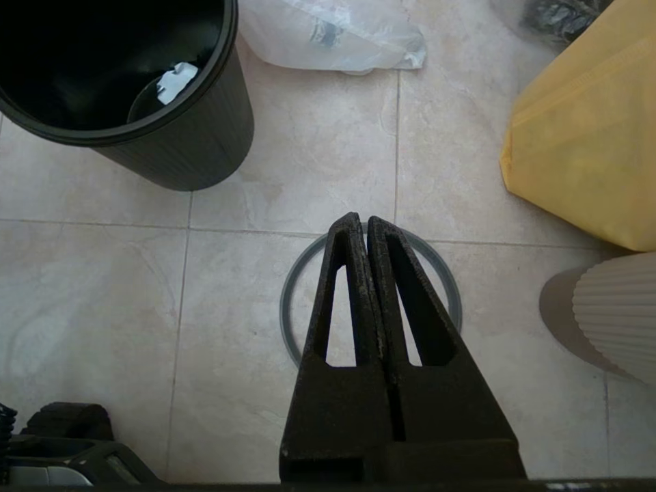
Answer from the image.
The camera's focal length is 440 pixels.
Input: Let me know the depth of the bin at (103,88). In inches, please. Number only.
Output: 23.5
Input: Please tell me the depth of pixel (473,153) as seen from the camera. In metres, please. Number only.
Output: 0.659
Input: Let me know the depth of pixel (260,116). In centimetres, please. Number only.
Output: 67.1
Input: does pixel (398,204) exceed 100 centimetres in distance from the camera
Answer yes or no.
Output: No.
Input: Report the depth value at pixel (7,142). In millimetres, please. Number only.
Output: 673
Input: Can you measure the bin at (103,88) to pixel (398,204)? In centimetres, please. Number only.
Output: 44.4
